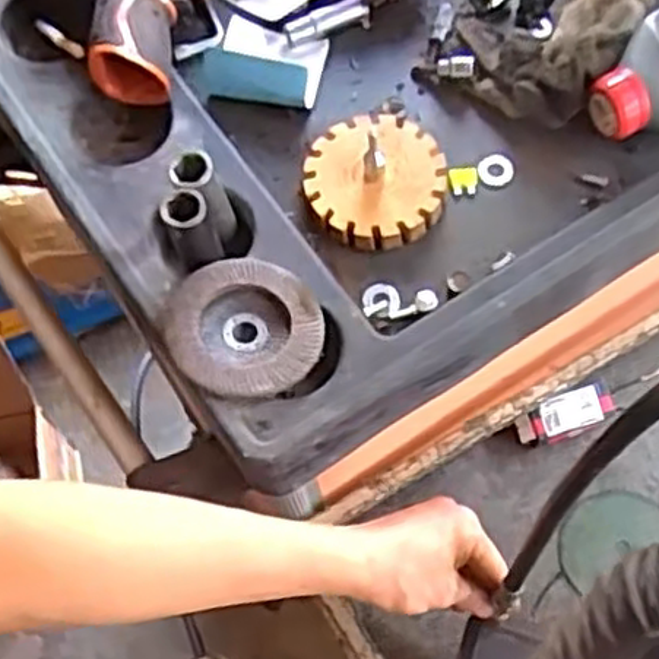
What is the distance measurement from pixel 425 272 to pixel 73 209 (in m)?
0.215

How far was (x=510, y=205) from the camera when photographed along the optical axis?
2.005 ft

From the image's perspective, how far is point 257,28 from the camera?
0.662 meters

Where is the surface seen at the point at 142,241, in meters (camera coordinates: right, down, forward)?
(-0.112, -0.050, 0.597)

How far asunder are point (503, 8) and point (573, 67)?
8.7cm

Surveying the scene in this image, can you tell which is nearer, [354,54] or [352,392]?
[352,392]

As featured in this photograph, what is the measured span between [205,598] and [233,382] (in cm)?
12.7

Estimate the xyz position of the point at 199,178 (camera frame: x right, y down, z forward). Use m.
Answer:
(-0.072, -0.082, 0.562)

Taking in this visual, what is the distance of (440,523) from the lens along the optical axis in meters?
0.543

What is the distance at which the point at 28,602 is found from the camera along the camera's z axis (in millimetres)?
422

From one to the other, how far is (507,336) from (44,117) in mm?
326

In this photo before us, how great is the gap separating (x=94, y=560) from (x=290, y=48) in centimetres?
37.3

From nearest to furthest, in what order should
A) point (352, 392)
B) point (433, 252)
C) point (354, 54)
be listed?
1. point (352, 392)
2. point (433, 252)
3. point (354, 54)

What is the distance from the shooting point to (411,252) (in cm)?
59.7

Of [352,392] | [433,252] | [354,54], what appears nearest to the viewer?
[352,392]

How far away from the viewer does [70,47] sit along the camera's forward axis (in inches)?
26.23

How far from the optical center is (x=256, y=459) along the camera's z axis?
1.754 feet

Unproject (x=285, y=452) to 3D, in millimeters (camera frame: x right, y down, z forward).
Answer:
(-25, 72, 535)

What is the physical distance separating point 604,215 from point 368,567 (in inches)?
10.35

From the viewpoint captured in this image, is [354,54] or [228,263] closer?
[228,263]

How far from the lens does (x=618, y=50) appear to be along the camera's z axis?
602 millimetres

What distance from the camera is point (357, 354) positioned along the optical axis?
22.00 inches

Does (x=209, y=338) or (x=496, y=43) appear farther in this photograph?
(x=496, y=43)
